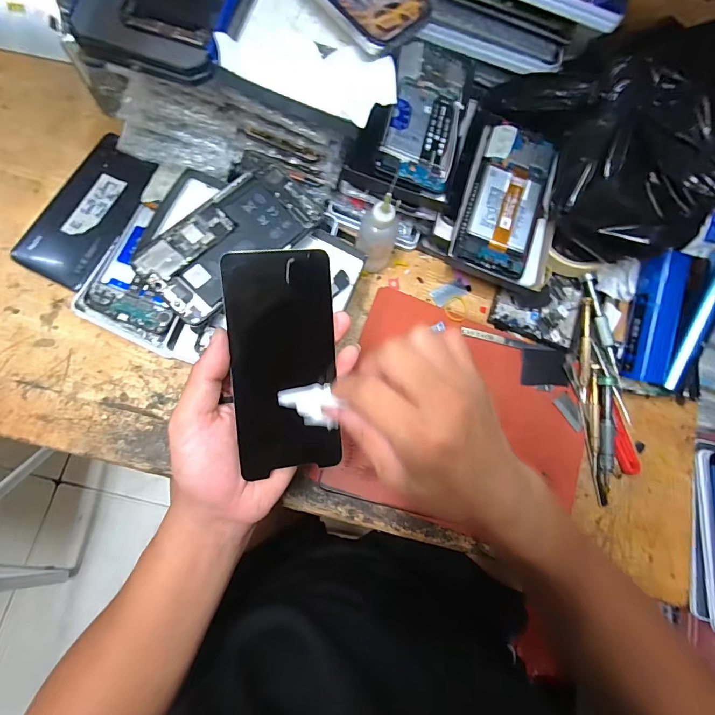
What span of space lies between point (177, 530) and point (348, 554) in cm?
25.7

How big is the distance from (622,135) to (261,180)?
0.301 meters

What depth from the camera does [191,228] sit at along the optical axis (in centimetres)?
32.8

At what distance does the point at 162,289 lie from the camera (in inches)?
12.40

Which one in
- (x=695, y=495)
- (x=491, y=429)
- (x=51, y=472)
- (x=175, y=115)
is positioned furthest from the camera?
(x=51, y=472)

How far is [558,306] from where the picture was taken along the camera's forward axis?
0.433 metres

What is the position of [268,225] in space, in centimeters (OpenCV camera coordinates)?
(-7.8, -11.5, 34.3)

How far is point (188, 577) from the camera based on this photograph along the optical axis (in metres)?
0.265

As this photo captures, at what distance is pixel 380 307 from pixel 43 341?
310 millimetres

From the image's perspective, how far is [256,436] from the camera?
0.885 feet

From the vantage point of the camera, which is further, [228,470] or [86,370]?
[86,370]

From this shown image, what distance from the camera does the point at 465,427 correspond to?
0.221 m

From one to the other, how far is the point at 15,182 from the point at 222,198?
0.218 m

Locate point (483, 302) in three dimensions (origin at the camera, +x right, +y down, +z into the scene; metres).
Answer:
(0.135, -0.059, 0.424)

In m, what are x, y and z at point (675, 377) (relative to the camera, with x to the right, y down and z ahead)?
(0.327, 0.021, 0.404)

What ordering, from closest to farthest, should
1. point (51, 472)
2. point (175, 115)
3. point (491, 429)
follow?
point (491, 429), point (175, 115), point (51, 472)

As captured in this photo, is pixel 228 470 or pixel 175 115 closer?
pixel 228 470

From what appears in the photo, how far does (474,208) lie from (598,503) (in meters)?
0.319

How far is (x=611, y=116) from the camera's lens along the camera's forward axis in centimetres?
31.8

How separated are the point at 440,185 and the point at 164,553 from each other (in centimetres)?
37.8

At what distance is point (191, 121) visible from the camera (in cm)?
33.3

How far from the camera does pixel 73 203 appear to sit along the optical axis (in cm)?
37.2

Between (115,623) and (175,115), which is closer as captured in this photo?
(115,623)
